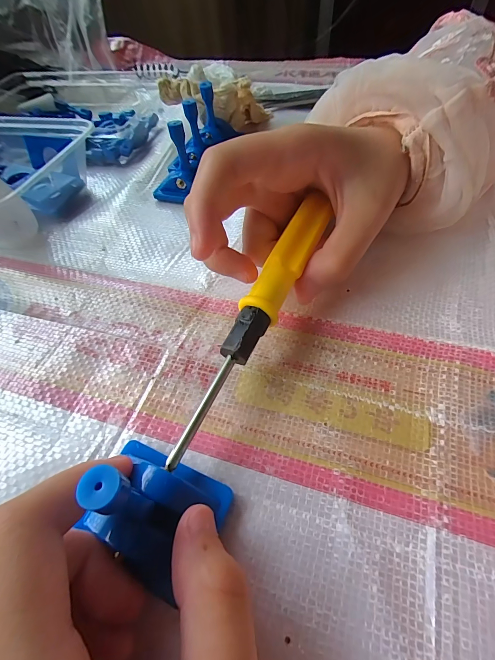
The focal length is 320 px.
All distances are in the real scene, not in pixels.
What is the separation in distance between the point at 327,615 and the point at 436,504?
4.8 cm

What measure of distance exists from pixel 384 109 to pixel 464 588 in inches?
7.66

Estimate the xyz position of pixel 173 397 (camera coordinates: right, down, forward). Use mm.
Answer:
(-31, 28, 133)

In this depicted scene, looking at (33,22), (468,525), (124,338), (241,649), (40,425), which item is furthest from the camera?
(33,22)

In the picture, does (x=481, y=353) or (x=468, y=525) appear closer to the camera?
(x=468, y=525)

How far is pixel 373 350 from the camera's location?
140 mm

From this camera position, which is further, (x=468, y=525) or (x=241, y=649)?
(x=468, y=525)

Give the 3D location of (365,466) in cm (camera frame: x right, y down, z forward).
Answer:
(4.2, 4.8, 11.1)

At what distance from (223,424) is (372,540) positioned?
0.062m

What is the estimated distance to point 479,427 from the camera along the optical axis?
11.6cm

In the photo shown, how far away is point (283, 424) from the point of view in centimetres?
12.2

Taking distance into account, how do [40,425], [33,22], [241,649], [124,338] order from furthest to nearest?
1. [33,22]
2. [124,338]
3. [40,425]
4. [241,649]

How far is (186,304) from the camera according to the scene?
6.34 inches

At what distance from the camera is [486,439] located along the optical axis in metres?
0.114

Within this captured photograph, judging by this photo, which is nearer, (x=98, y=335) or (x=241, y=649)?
(x=241, y=649)

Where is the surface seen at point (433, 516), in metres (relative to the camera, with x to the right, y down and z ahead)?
(0.059, 0.060, 0.101)

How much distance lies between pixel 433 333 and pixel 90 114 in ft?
1.231

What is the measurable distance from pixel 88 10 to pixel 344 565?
1.767 ft

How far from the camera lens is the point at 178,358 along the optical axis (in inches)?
5.56

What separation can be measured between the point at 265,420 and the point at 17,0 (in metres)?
0.547

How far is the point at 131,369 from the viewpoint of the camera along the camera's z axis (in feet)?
0.463

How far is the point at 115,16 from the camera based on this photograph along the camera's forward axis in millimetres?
927

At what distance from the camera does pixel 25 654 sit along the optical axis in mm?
53
